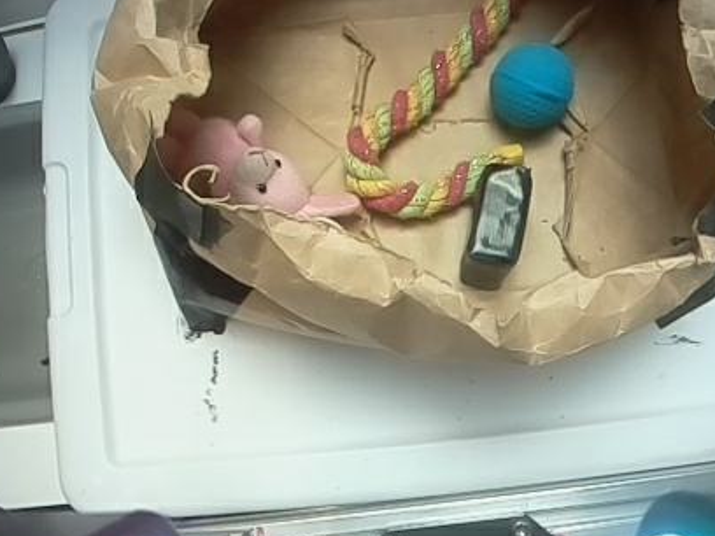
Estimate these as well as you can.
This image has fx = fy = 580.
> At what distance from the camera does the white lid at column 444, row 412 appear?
28.3 cm
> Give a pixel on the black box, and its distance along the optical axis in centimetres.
column 496, row 225, 26.5 cm
